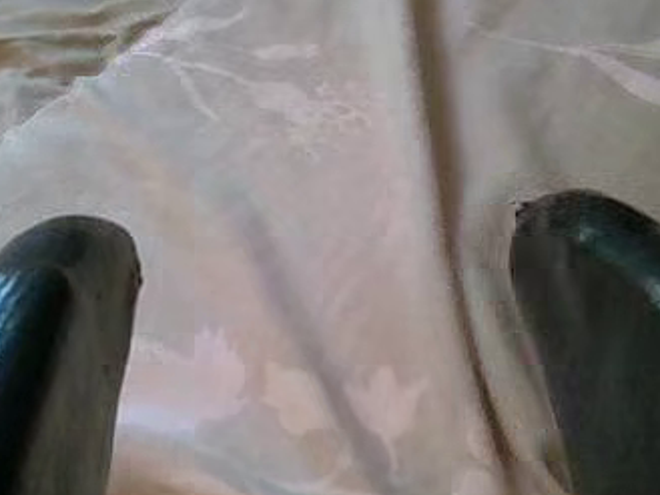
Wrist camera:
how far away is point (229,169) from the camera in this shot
0.340 meters.
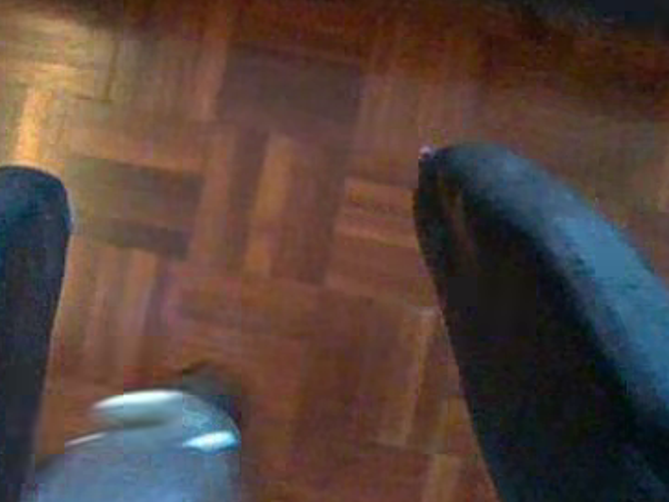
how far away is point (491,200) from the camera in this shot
0.083 meters.
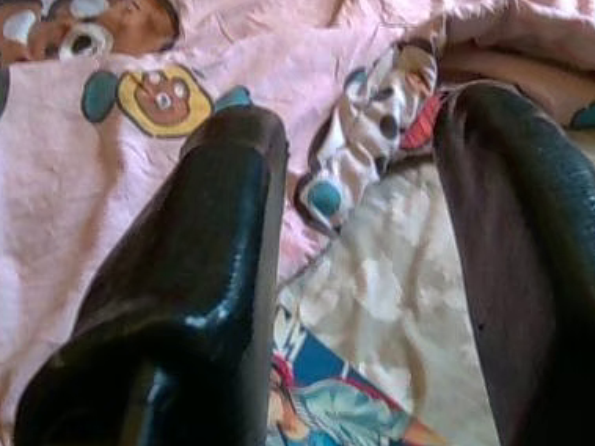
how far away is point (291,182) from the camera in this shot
0.503 meters.
